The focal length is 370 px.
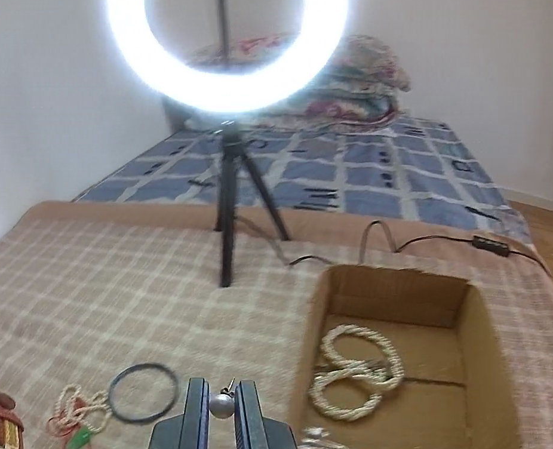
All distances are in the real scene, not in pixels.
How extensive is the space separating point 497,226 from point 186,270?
22.73 inches

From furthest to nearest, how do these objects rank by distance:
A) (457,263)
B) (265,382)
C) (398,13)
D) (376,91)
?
(398,13)
(376,91)
(457,263)
(265,382)

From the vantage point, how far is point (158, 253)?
51.3cm

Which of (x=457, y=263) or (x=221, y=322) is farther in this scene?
(x=457, y=263)

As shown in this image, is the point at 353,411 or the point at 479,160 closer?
the point at 353,411

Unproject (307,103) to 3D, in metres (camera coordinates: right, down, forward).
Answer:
(0.108, -0.385, 1.124)

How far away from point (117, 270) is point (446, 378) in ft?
1.423

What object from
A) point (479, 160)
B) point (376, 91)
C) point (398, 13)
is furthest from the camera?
point (479, 160)

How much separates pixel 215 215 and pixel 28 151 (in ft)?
1.451

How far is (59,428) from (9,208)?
542mm

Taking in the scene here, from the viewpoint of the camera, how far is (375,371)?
0.308m

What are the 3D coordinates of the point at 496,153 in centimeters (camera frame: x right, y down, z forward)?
(102.5, -37.1, 146.9)

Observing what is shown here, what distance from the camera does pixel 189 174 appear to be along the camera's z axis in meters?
0.841

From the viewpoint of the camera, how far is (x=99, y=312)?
0.400m

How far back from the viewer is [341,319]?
0.382 m

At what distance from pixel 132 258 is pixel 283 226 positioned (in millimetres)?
223

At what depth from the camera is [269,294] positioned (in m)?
0.430

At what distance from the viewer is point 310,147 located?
39.91 inches

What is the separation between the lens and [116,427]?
262mm

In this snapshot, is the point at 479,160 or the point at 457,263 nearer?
the point at 457,263

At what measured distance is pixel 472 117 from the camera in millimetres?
1435

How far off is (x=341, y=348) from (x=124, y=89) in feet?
3.114

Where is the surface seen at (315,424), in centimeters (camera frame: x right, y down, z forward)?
(3.7, 16.2, 27.1)
